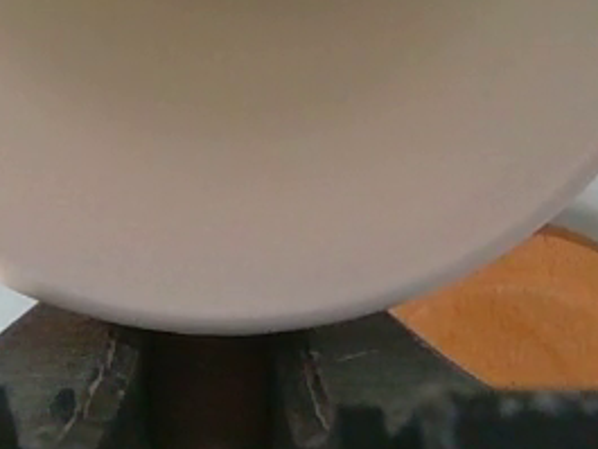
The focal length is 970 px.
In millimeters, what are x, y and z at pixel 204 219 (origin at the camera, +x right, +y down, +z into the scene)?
(-9, -1, 89)

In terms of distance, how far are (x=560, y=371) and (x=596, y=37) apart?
15.3 cm

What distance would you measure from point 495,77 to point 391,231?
18mm

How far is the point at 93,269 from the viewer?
85mm

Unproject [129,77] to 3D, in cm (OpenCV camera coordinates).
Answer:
(-1.8, -1.5, 9.8)

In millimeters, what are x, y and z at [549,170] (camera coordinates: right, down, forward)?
(21, -5, 85)

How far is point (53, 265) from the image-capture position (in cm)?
8.4

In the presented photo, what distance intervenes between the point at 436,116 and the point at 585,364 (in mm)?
151

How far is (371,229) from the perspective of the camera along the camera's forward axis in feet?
0.29

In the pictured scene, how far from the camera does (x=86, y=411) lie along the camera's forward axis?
0.07 meters

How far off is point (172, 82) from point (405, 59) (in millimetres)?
24

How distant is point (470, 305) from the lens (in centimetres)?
21.7

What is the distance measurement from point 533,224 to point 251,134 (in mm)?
27

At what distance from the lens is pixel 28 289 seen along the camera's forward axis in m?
0.09

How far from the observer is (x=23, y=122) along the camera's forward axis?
3.44 inches

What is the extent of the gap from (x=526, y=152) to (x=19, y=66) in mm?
47

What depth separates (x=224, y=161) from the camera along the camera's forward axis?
9.2 cm

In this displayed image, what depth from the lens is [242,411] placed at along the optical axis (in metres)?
0.10
